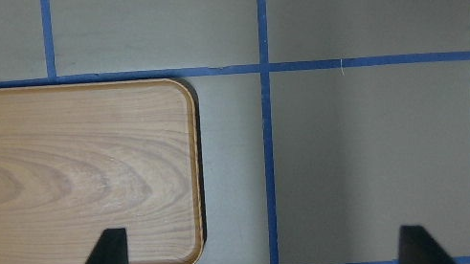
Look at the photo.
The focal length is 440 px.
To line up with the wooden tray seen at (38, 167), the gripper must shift left.
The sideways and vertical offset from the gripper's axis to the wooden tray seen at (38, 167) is 22.9 cm to the left and 8.4 cm down.
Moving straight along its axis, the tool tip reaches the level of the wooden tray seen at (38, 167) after 34.6 cm.
